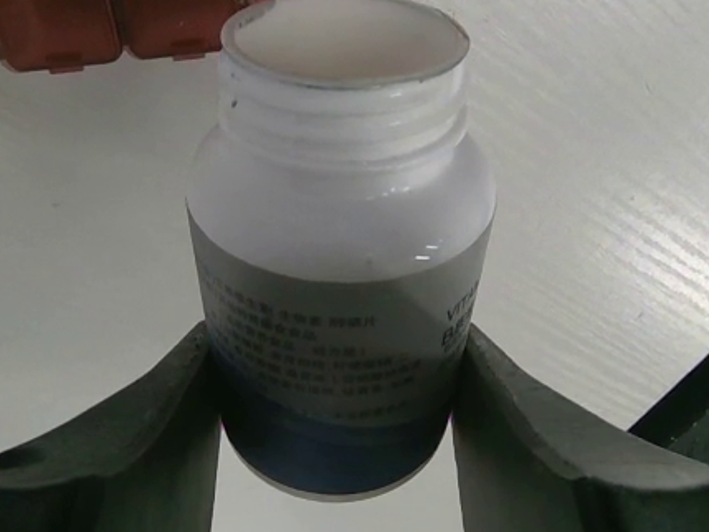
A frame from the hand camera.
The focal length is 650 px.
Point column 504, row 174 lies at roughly 203 millimeters from the camera.
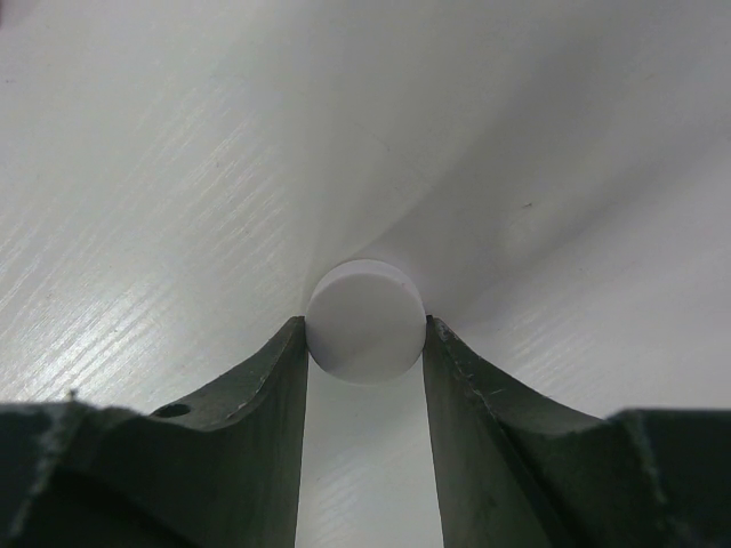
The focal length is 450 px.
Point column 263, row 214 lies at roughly 142 millimeters from the camera.
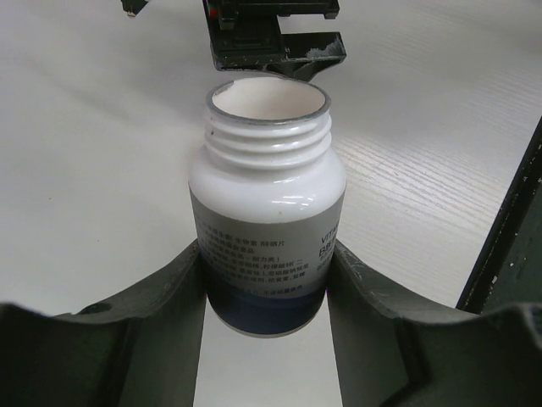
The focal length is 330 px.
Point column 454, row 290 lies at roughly 306 millimeters from the camera.
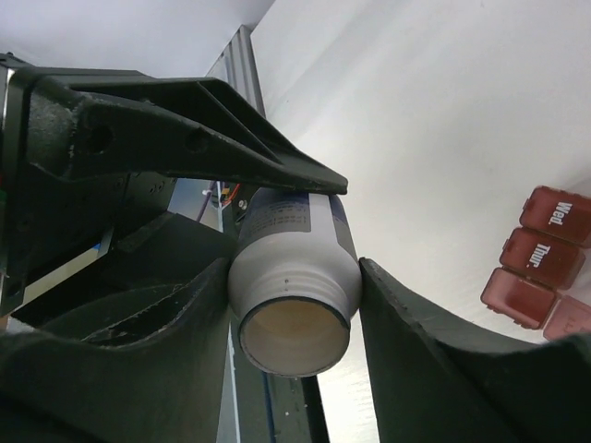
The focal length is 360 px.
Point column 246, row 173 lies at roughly 136 millimeters from the camera.
